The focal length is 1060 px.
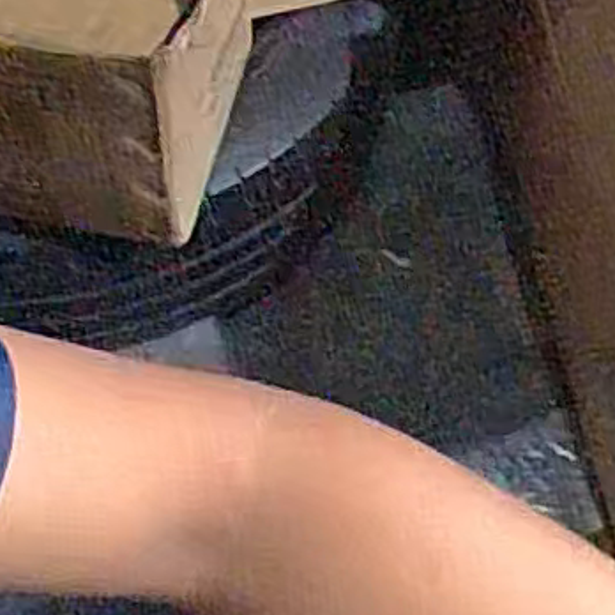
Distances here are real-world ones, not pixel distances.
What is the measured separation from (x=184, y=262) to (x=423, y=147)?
0.21 m

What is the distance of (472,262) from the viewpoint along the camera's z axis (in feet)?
2.71

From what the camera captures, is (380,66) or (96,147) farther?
(380,66)

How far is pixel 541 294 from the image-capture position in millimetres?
818

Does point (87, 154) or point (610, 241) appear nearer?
point (87, 154)

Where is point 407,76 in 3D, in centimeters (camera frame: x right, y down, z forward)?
(7.9, -18.3, 83.0)

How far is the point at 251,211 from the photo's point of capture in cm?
81.0

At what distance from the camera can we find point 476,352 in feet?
2.73

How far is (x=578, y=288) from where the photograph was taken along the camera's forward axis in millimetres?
806

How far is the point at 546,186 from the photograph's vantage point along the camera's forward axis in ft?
2.64

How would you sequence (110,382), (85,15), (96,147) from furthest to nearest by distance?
(96,147) > (85,15) > (110,382)

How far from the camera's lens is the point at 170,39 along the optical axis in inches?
22.17

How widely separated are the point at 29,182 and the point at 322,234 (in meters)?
0.23

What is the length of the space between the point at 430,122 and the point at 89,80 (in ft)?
1.08

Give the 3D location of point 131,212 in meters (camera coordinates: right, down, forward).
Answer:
(-0.113, -0.061, 0.681)

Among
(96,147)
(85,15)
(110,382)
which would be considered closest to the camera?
(110,382)

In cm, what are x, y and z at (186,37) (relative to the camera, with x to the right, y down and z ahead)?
(-6.6, -14.7, 57.0)

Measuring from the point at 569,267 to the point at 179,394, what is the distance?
1.749ft

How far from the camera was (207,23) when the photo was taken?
0.60 meters

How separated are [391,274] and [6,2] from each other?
14.49 inches

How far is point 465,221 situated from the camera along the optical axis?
81.9cm

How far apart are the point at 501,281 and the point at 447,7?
8.76 inches

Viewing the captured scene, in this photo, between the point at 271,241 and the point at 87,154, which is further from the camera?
the point at 271,241
